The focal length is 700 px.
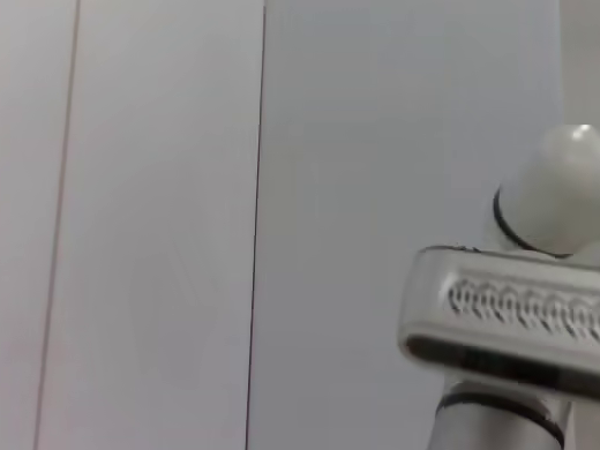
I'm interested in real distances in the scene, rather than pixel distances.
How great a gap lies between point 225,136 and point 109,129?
0.819 feet

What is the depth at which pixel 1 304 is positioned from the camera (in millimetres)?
530

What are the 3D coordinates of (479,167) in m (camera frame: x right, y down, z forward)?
(0.234, -0.075, 0.923)

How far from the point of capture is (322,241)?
0.949 meters

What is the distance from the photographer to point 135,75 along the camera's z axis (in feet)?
2.375

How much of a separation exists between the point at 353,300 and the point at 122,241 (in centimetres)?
35.2

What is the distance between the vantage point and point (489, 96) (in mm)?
941

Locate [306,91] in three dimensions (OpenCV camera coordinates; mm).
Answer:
(9, -191, 1002)

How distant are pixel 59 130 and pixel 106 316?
173 mm

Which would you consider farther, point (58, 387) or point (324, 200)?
point (324, 200)

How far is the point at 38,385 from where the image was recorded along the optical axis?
56.1 cm

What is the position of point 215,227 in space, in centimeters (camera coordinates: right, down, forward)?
(-10.5, 0.4, 86.4)

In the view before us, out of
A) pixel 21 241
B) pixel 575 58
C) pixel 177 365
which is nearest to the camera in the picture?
pixel 21 241

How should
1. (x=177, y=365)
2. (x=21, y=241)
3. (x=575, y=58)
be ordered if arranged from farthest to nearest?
(x=575, y=58), (x=177, y=365), (x=21, y=241)

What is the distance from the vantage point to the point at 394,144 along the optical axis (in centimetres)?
95.7

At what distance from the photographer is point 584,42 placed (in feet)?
6.013

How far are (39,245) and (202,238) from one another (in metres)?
0.274

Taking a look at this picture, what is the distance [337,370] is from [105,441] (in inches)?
13.84

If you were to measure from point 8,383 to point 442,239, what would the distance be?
565 mm

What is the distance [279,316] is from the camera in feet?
3.075

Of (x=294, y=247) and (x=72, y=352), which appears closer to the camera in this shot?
(x=72, y=352)

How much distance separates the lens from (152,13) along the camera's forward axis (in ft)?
2.507
